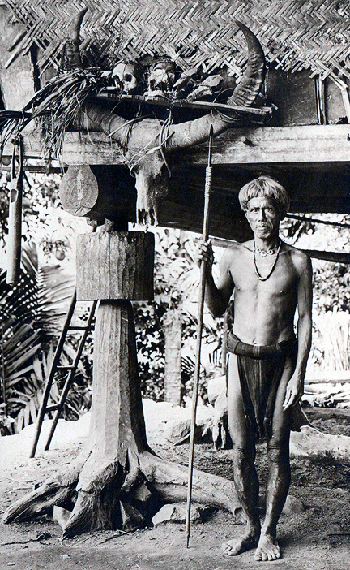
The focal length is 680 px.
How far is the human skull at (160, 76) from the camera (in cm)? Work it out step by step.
Edge pixels: (162, 59), (162, 97)
Physical size ≈ 22.0 cm
Size in the image = 97 - 59 = 38 px
Depth = focal length * physical size / size in the image = 680 * 22.0 / 38 = 393.7 cm
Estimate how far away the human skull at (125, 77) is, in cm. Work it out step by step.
Edge pixels: (128, 61), (128, 94)
Physical size ≈ 19.1 cm
Size in the image = 94 - 61 = 33 px
Depth = focal length * physical size / size in the image = 680 * 19.1 / 33 = 393.6 cm
